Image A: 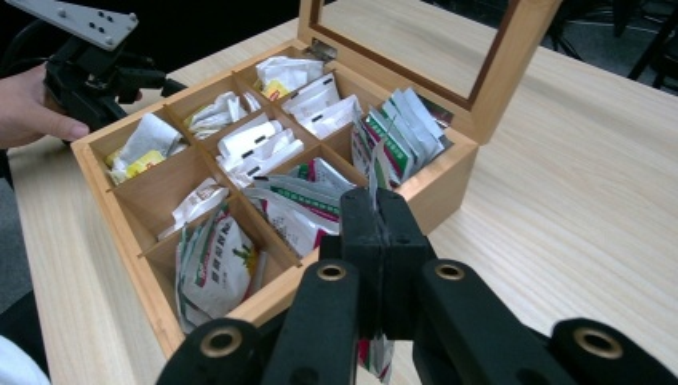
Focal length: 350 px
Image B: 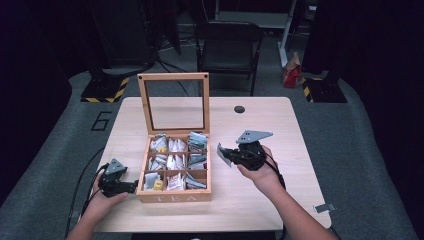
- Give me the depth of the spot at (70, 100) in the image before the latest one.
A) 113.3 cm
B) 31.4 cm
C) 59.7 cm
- B)
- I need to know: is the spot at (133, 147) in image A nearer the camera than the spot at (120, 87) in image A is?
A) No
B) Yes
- B)
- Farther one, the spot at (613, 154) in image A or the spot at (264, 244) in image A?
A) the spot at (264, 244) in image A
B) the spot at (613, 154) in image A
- B)
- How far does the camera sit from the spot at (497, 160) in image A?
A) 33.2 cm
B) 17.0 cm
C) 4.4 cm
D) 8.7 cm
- A)
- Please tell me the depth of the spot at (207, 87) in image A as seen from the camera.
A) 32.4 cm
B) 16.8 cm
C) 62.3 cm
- A)
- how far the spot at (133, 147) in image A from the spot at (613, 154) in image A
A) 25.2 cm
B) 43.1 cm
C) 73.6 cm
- B)
